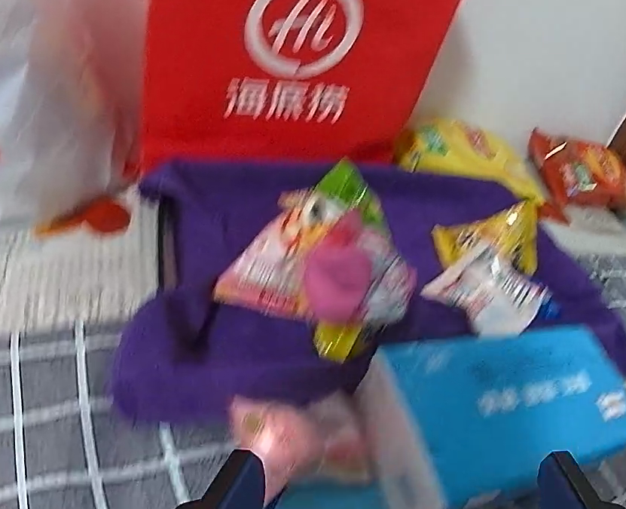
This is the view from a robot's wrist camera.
Q: Checking: how far is the spot at pixel (91, 447) from my camera right now? Report lengths in cm. A rough figure will do. Return JSON.
A: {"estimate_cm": 20}
Q: Checking: how far is the spot at pixel (346, 477) from my camera right now? Report lengths in cm. A rough figure will do. Return JSON.
A: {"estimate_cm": 21}
Q: Checking: how far is the spot at pixel (617, 380) from my camera right now? Report lengths in cm. A rough figure will do. Return JSON.
A: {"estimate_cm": 23}
Q: Checking: how far is the spot at pixel (360, 427) from my camera right now? Report lengths in cm. A rough figure will do. Return JSON.
A: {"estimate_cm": 23}
Q: Checking: how far is the spot at pixel (548, 470) from my camera right now? Report lengths in cm. A rough figure will do. Return JSON.
A: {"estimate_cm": 9}
Q: Checking: how far is the spot at pixel (212, 227) from my camera right now? Report lengths in cm. A rough figure will do. Return JSON.
A: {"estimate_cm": 34}
